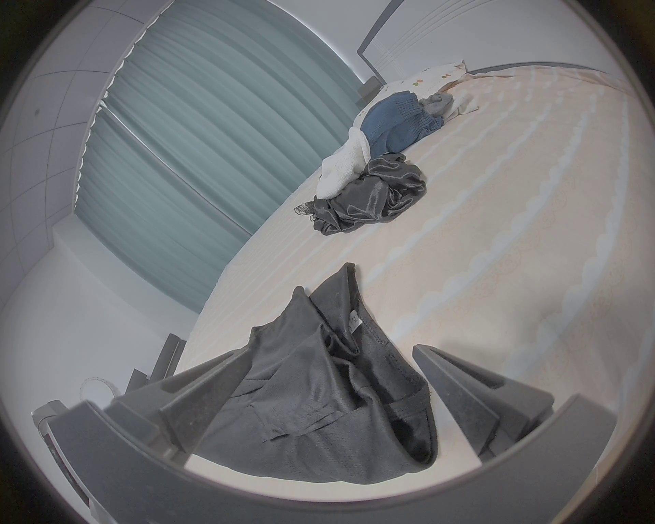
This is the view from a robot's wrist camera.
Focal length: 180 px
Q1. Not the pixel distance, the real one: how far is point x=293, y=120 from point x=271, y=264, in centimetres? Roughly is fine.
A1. 138 cm

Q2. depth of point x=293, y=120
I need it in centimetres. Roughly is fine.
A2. 121 cm

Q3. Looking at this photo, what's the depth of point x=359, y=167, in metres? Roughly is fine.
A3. 0.32 m

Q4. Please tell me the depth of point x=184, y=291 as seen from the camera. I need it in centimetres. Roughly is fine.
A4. 190 cm

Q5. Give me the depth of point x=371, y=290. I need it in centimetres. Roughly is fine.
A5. 19 cm

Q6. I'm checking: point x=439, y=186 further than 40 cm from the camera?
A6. Nope

